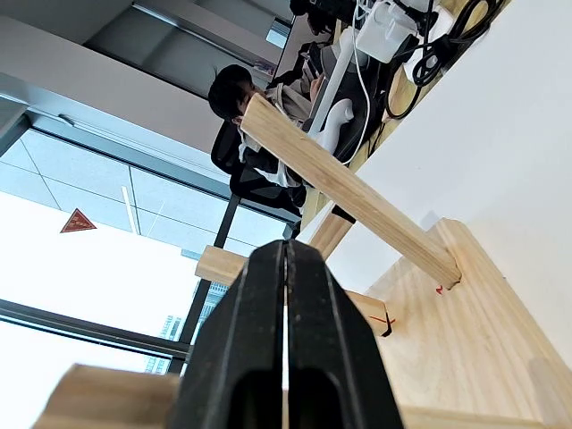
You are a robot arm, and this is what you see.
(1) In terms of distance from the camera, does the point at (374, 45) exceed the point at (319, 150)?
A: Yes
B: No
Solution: A
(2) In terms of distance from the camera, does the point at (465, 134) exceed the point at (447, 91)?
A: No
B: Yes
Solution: A
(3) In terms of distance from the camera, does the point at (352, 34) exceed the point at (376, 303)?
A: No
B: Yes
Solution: B
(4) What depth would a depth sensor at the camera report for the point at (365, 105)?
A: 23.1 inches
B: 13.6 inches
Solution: A
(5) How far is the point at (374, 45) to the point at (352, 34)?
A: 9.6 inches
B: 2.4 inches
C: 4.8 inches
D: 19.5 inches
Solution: C
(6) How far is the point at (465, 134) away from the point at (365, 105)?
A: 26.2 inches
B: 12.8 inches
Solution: B
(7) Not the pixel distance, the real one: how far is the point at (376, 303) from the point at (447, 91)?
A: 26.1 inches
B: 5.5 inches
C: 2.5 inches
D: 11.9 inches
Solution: D
